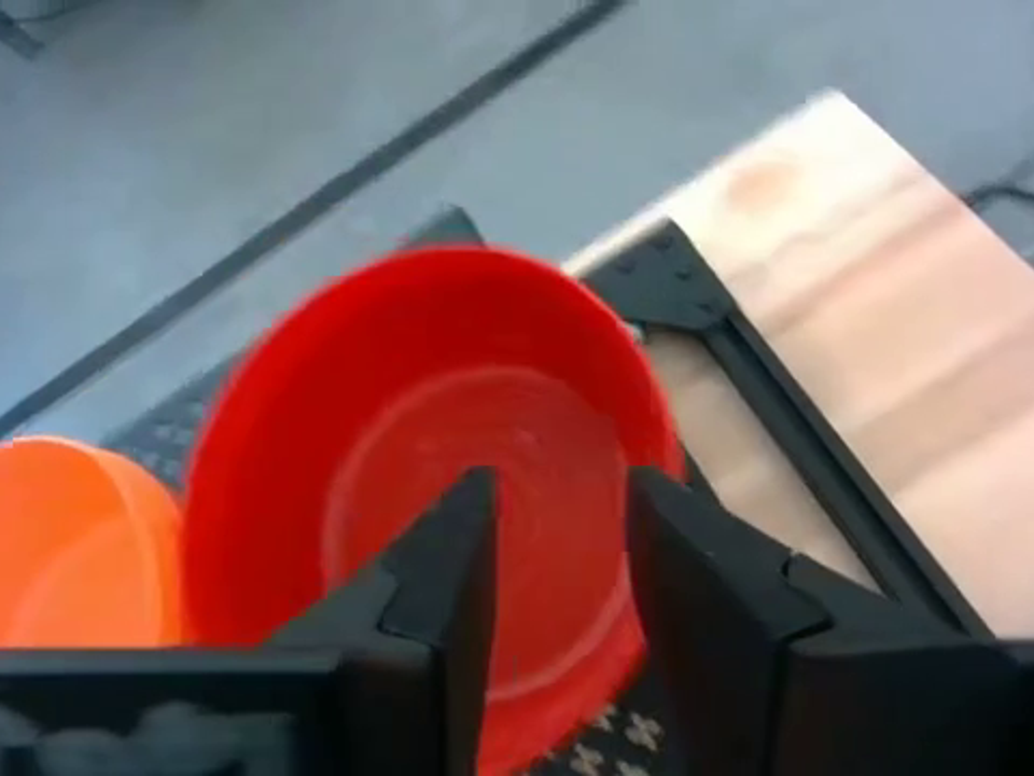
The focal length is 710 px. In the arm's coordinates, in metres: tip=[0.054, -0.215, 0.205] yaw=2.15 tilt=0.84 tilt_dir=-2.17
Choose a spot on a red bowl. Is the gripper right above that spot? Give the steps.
Red bowl: pixel (453, 365)
Going straight down, the gripper lands at: (736, 614)
Error right in the picture ≈ -0.055 m
Error up in the picture ≈ 0.059 m
Picture right, in the arm's axes = (cos(yaw), sin(yaw)) = (cos(2.15), sin(2.15)) = (-0.547, 0.837)
Picture up, in the arm's axes = (-sin(yaw), cos(yaw)) = (-0.837, -0.547)
Move = error right × picture right + error up × picture up = -0.055 × (-0.547, 0.837) + 0.059 × (-0.837, -0.547) = (-0.019, -0.078) m
Goal = tip + move = (0.054, -0.215) + (-0.019, -0.078) = (0.035, -0.293) m
Distance to move = √((-0.019)² + (-0.078)²) = 0.080 m
Lined up (within 0.02 m)? 0.080 ≥ 0.02, so no
